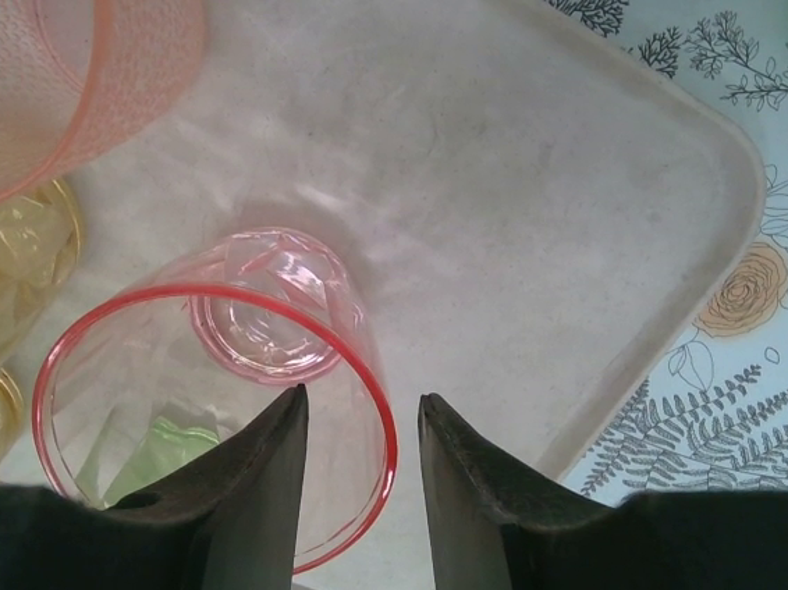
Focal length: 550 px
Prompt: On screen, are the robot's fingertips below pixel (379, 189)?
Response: yes

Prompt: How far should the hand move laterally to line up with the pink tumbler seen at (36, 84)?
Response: left 10.5 centimeters

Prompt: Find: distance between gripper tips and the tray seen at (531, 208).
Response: about 9.5 centimeters

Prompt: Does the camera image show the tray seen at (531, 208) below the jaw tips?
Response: no

